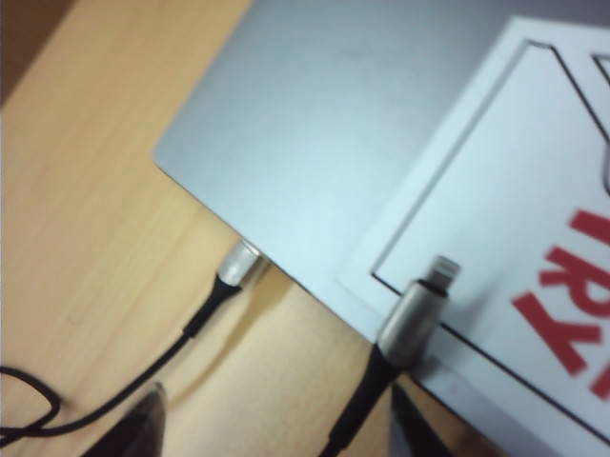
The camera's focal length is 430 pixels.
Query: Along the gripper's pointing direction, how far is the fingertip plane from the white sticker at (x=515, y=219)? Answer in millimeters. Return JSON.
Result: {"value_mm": 27}
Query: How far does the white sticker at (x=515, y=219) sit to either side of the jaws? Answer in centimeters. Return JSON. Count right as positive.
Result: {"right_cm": 5.7}
